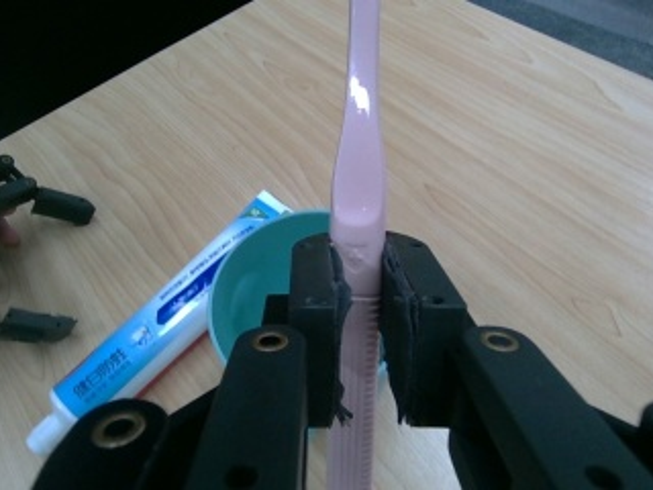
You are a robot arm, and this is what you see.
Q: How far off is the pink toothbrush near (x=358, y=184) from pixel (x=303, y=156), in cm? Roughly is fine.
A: 29 centimeters
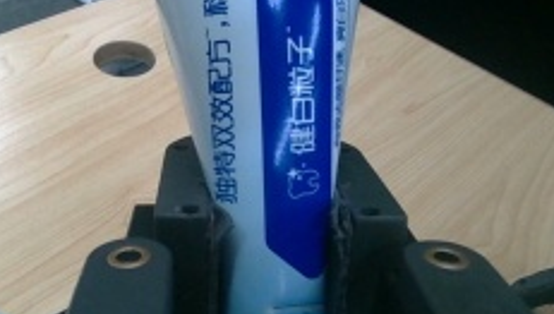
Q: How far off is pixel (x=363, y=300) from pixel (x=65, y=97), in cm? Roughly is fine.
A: 33 centimeters
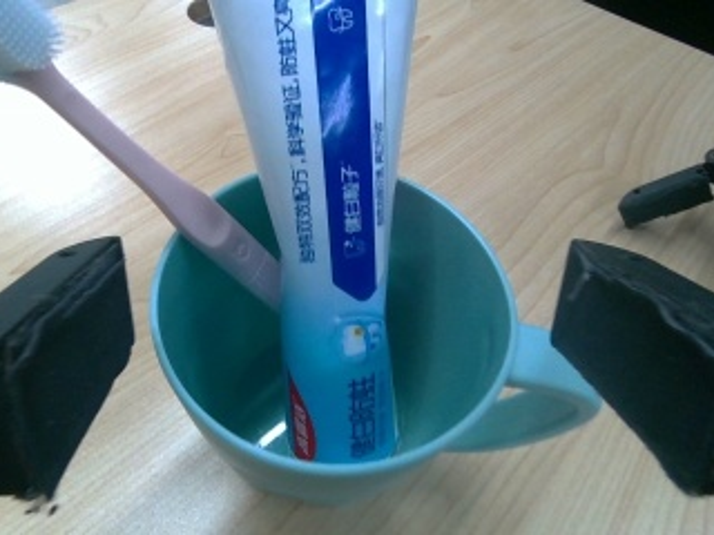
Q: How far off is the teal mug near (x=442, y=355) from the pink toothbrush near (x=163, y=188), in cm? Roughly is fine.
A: 10 centimeters
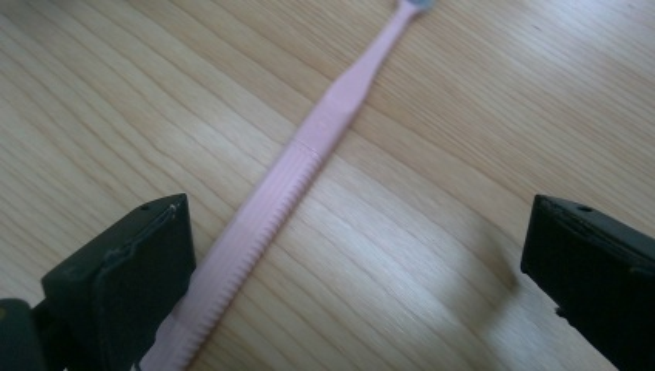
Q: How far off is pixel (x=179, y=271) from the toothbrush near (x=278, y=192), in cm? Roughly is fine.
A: 4 centimeters
